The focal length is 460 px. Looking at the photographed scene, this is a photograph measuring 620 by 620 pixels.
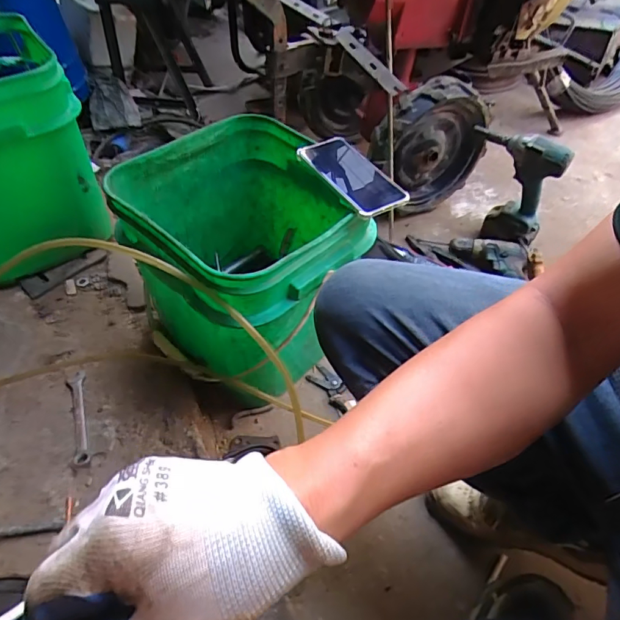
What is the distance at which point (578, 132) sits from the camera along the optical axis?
1.378 metres

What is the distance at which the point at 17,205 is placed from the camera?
756 millimetres

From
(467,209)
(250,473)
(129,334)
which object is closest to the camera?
(250,473)

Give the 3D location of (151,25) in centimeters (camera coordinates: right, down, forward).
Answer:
(-50.8, -91.0, 146.7)

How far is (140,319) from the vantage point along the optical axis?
32.39 inches

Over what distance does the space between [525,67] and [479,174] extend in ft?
0.833

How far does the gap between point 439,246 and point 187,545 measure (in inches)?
37.40

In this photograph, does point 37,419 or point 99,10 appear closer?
point 37,419

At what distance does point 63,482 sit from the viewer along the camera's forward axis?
64.3cm

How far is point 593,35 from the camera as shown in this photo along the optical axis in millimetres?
1412

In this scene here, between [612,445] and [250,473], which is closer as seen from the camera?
[250,473]

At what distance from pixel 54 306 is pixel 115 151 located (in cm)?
58.0

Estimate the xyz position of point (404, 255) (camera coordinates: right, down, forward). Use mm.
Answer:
(192, -110, 928)

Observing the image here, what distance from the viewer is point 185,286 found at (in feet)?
1.861

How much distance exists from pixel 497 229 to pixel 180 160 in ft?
2.279

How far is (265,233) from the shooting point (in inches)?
36.23

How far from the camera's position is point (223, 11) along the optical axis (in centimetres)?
199.8

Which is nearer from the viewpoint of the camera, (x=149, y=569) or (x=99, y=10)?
(x=149, y=569)

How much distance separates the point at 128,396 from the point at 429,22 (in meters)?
0.909

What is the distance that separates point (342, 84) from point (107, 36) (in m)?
0.755

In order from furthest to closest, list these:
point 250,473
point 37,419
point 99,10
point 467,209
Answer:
point 99,10 → point 467,209 → point 37,419 → point 250,473

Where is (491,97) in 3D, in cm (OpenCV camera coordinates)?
(57.9, -67.9, 146.5)

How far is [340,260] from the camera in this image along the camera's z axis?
24.55 inches
